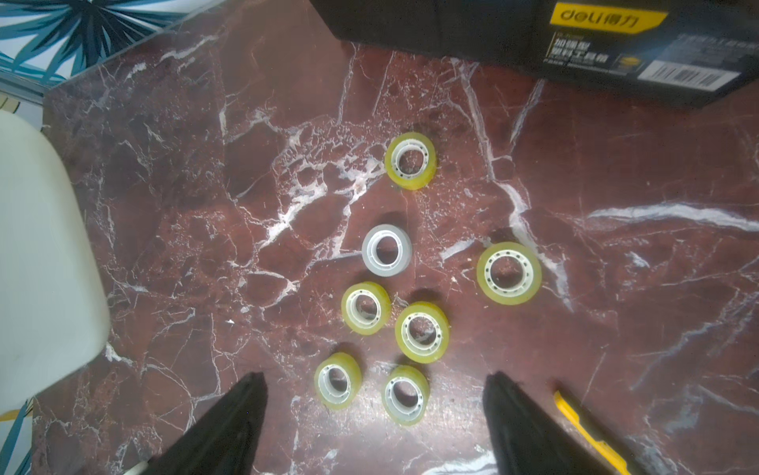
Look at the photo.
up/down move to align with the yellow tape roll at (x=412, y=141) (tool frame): Up 4.8 centimeters
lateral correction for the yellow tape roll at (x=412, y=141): Right
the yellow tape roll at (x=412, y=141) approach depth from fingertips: 20.1 centimeters
